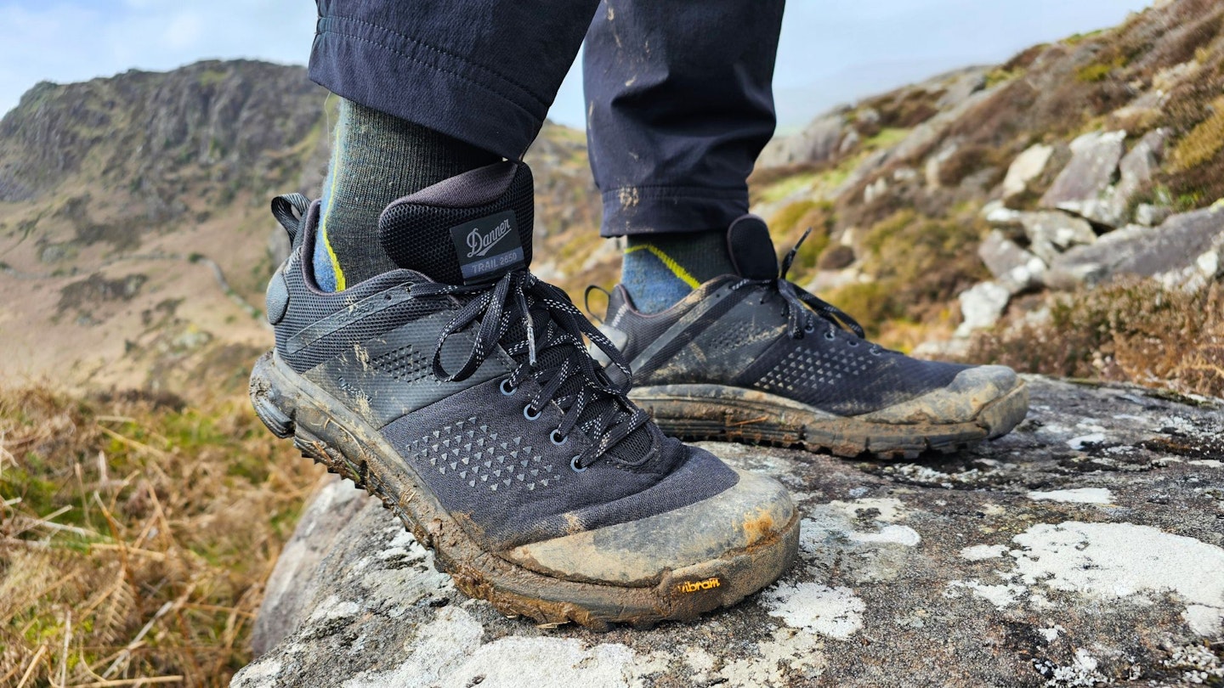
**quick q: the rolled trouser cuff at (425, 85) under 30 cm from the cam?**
No

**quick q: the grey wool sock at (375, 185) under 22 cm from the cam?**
No

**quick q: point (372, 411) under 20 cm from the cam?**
No

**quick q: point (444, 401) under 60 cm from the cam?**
Yes

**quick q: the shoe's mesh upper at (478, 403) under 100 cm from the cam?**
Yes

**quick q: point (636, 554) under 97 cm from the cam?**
Yes

